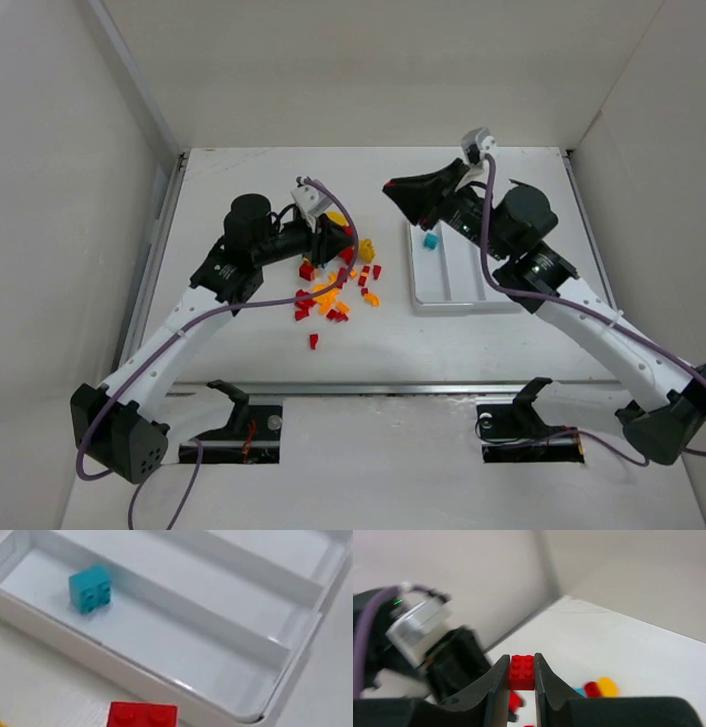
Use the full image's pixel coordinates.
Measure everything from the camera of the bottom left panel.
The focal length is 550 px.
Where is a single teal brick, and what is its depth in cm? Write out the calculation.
Position in the image: (89, 589)
Opposite edges: (90, 568), (90, 612)
Span in pixels = 612 - 568 = 44 px
True span ≈ 3.8 cm
Depth = focal length × true span / span in pixels = 550 × 3.8 / 44 = 47.5 cm
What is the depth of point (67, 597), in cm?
49.0
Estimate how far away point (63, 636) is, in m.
0.44
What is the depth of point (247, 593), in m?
0.51
